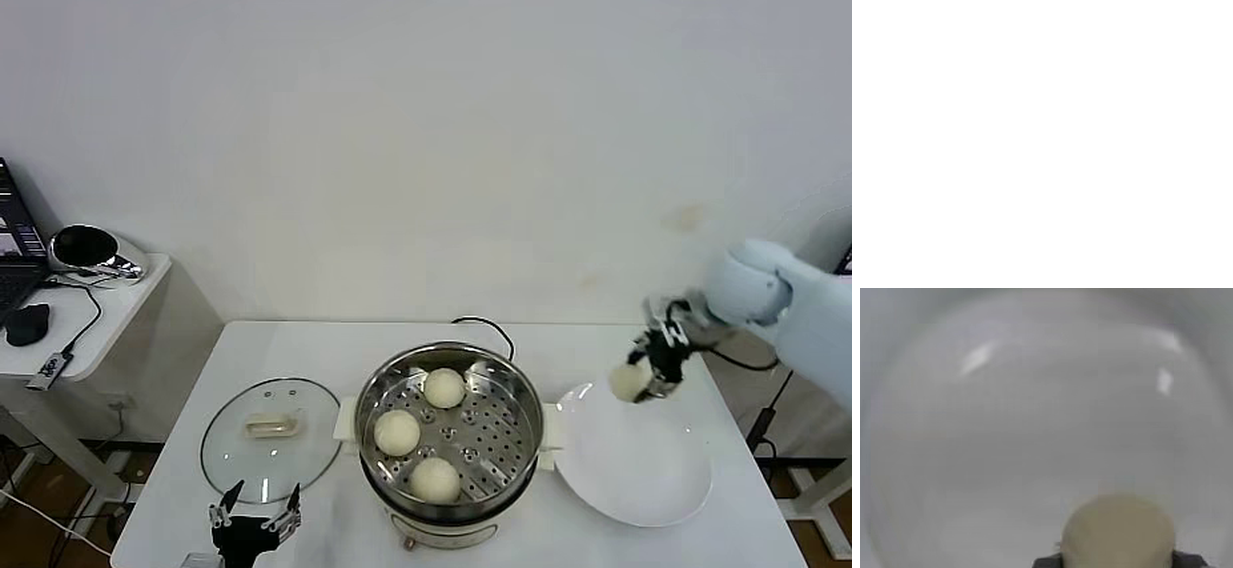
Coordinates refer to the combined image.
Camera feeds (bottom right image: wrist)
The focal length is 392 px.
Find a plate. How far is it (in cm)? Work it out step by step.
Location: (957, 461)
Edge pixels: (872, 508), (1216, 392)
Span in the image = sqrt((1216 - 872)^2 + (508 - 392)^2) = 363 px
Real span: about 30.4 cm
Depth = focal length * real span / span in the image = 392 * 30.4 / 363 = 32.8 cm
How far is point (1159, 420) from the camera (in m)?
0.350
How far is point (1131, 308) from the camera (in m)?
0.327
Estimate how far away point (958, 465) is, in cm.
32.1
